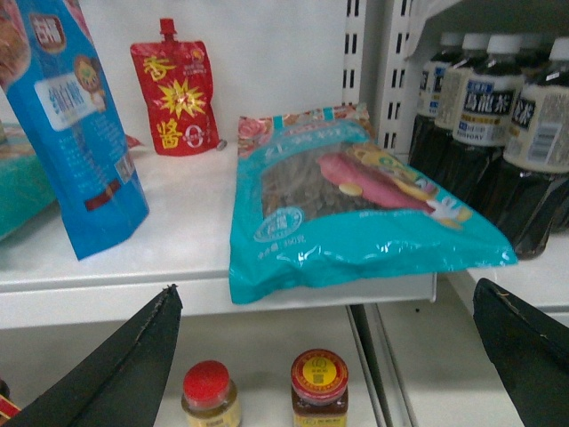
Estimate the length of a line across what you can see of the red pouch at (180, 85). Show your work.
Real size ≈ 9.5 cm
Edge pixels: (143, 95), (212, 78)
Size in pixels = √((212 − 143)² + (95 − 78)²) = 71 px
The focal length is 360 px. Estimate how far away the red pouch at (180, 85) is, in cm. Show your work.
Distance = focal length × real size ÷ size in pixels = 360 × 9.5 ÷ 71 = 48.2 cm
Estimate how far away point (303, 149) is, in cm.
40.5
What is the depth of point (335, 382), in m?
0.43
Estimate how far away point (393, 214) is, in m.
0.28
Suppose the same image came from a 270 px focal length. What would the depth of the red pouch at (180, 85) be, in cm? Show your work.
Distance = focal length × real size ÷ size in pixels = 270 × 9.5 ÷ 71 = 36.1 cm
